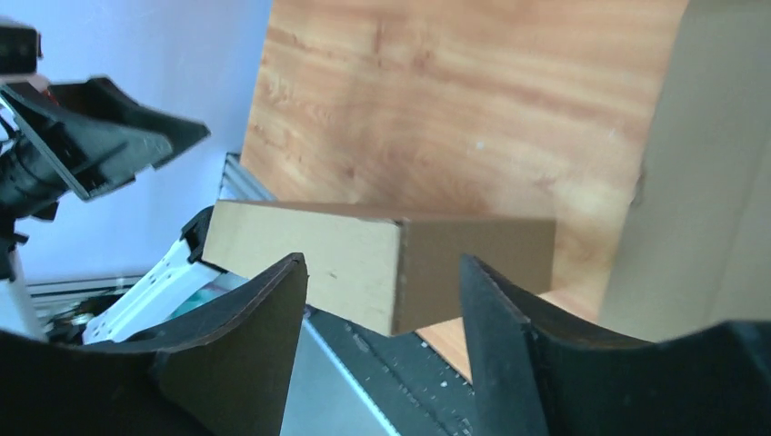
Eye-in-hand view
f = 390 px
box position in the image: 364,259
